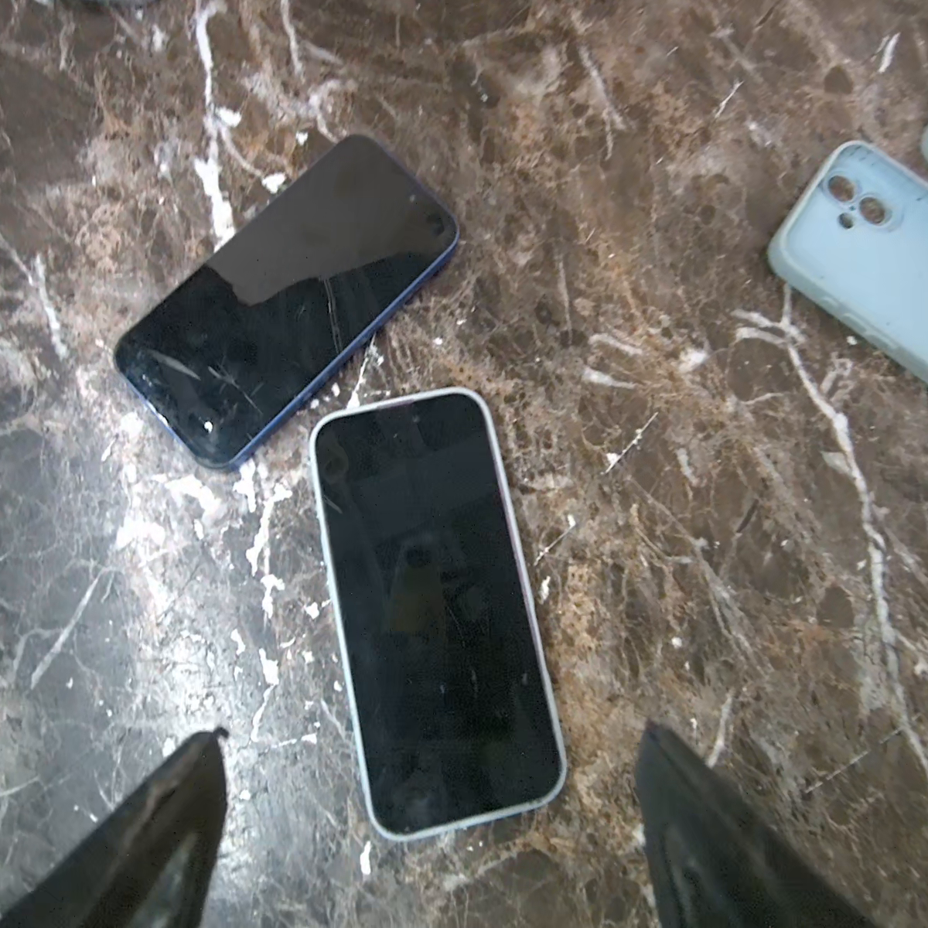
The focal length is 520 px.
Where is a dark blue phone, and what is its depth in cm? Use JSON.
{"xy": [289, 296], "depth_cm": 22.1}
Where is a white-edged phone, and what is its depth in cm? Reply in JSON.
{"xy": [435, 612], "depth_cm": 19.9}
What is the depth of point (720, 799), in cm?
7.3
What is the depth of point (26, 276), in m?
0.225
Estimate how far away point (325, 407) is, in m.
0.222
